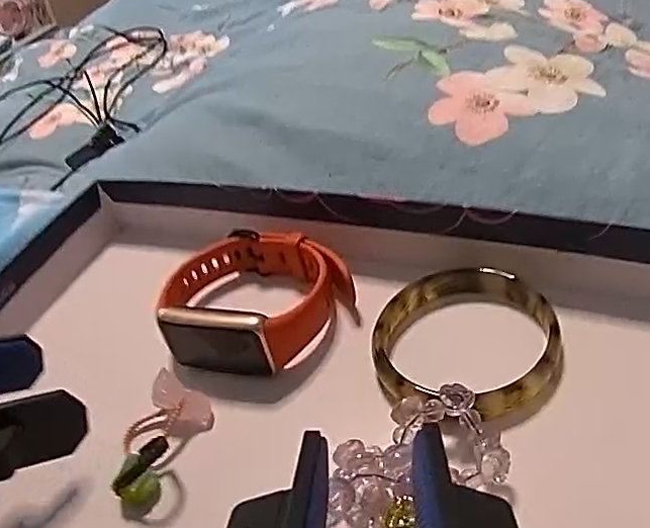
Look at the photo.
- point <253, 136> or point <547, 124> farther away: point <253, 136>
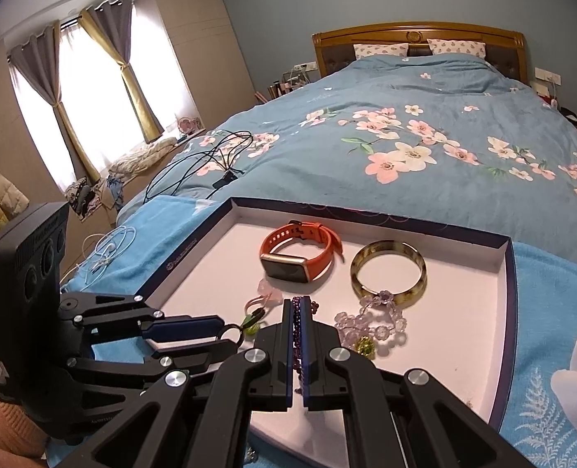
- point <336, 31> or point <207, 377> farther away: point <336, 31>
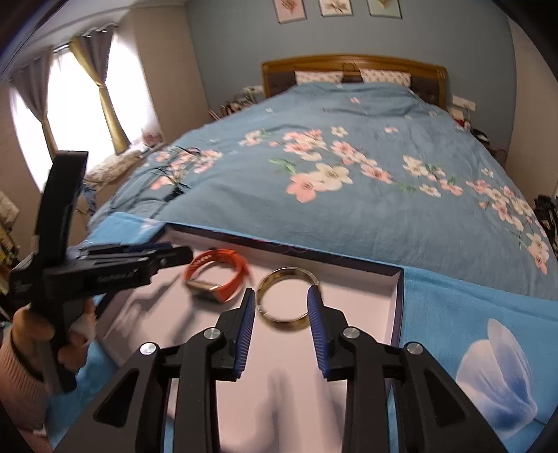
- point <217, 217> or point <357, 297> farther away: point <217, 217>
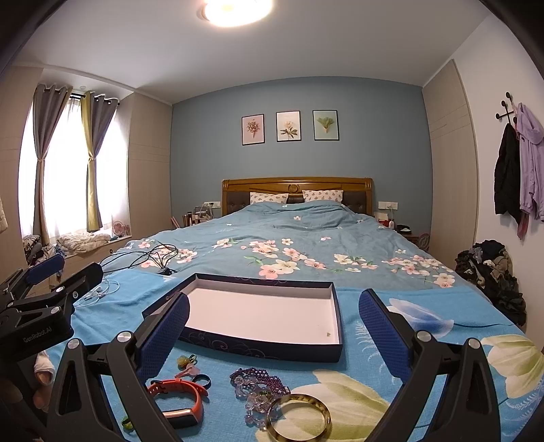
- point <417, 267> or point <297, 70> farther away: point <297, 70>
